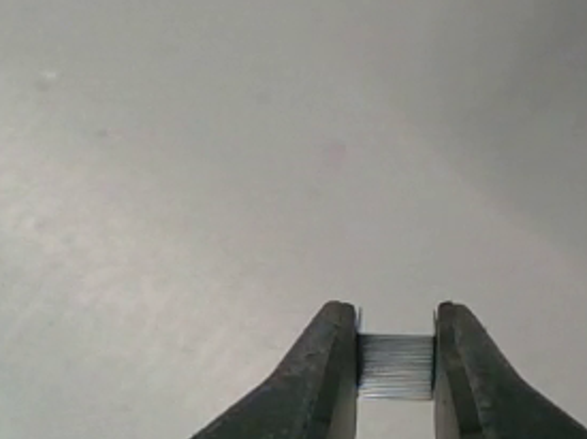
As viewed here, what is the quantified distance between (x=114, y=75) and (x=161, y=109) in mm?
11

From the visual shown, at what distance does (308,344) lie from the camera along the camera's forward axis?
0.121m

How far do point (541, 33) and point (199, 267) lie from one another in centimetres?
8.4

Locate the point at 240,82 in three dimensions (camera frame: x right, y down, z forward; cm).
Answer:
(-1.0, -2.6, 17.8)

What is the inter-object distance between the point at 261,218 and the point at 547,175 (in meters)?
0.058

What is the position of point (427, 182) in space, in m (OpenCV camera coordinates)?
(0.027, -0.007, 0.181)

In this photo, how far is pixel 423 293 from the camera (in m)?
0.190

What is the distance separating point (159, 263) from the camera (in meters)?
0.195

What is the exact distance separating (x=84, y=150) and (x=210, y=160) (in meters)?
0.025

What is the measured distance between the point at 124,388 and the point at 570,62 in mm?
118

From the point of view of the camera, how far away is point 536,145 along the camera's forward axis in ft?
0.576

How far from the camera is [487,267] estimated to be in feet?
0.612

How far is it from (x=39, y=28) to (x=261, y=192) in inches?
2.04

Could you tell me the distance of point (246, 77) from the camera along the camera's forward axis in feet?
0.583

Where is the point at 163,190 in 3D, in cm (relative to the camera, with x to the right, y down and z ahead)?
(-2.5, -0.6, 18.9)

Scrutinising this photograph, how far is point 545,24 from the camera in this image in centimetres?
16.7

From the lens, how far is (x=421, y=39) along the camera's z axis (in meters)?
0.171

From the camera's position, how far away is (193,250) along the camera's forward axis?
0.634 feet
